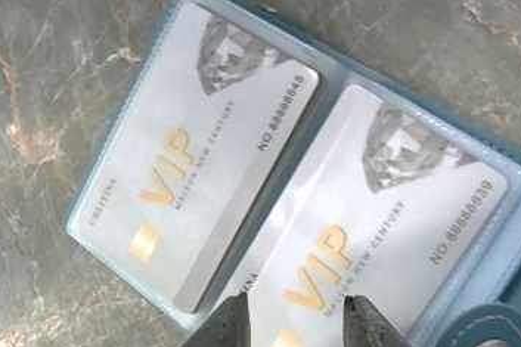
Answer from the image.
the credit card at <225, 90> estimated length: 87 millimetres
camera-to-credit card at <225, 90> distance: 196 millimetres
